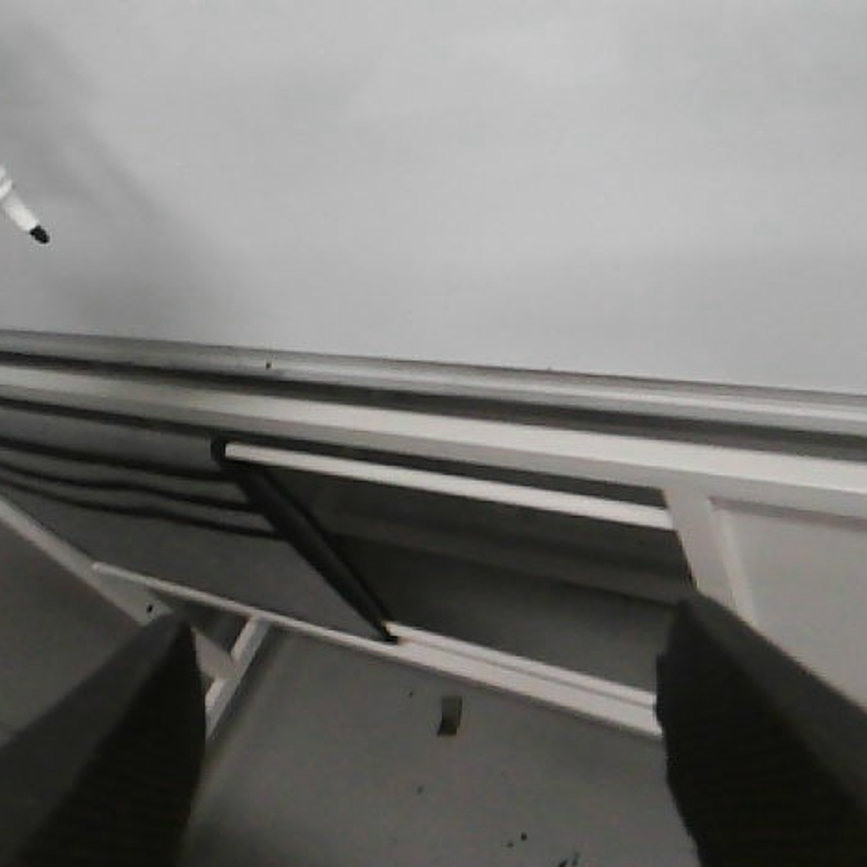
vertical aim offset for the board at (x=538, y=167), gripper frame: 4.7 cm up
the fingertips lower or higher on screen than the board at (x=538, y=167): lower
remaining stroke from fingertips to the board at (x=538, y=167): 19.2 cm
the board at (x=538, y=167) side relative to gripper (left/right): right
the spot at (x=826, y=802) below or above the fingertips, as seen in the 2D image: below
